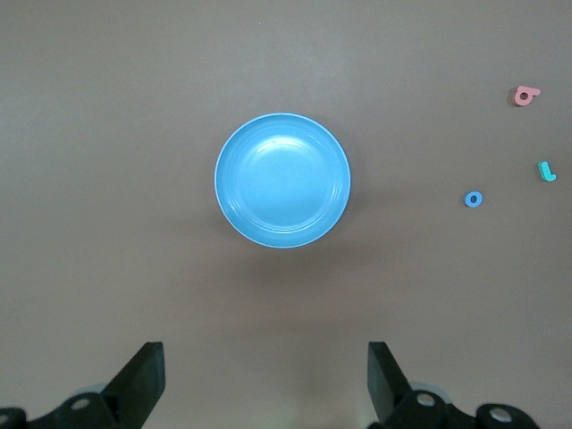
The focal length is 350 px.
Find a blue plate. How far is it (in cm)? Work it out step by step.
Position in the image: (282, 169)
Edges: (214, 180), (349, 180)
Span in pixels = 349 − 214 = 135 px
Actual span ≈ 19.5 cm
Distance = focal length × actual span / span in pixels = 350 × 19.5 / 135 = 50.6 cm
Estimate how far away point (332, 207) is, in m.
0.52
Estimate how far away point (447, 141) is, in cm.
50.6
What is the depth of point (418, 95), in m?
0.49
